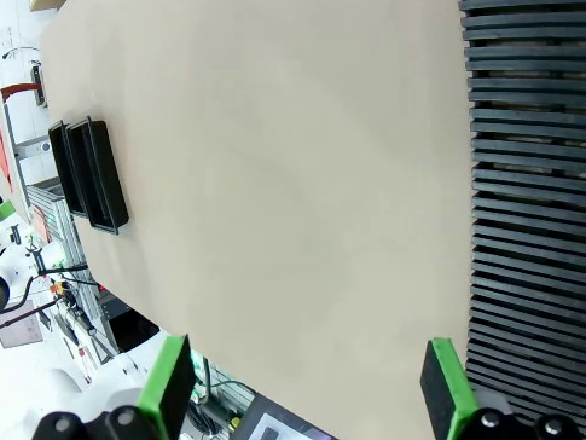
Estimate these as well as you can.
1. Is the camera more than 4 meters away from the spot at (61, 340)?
No.
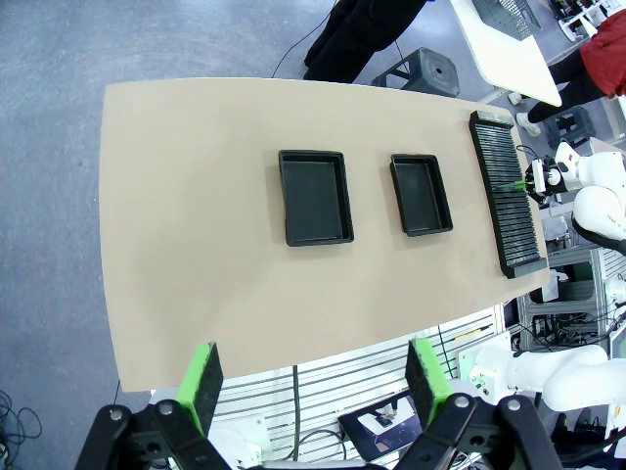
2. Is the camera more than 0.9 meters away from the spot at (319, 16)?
Yes.
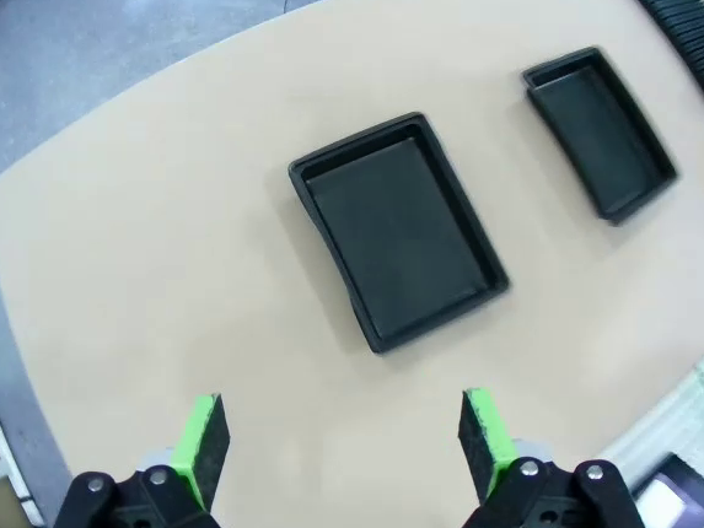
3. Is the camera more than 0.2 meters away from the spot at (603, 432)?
Yes.
